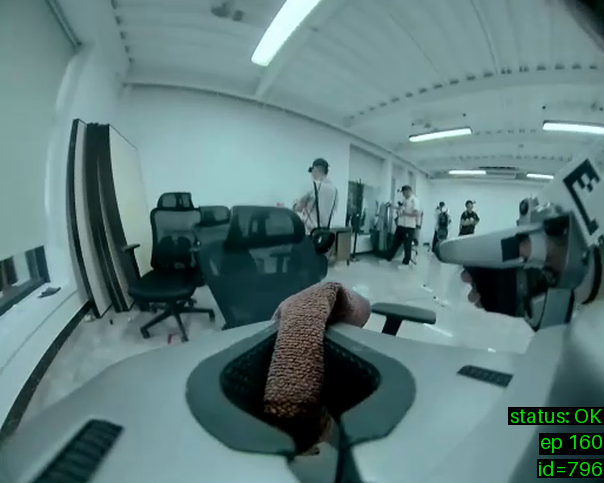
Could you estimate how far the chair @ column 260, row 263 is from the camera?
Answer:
Approximately 0.67 metres.
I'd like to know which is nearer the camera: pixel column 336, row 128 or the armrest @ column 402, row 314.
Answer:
The armrest @ column 402, row 314.
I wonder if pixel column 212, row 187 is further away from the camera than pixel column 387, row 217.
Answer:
No.
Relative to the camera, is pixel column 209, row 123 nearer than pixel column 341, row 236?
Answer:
Yes.
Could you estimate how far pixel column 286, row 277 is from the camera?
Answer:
Approximately 0.71 metres.
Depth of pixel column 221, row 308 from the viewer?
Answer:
Approximately 0.54 metres.
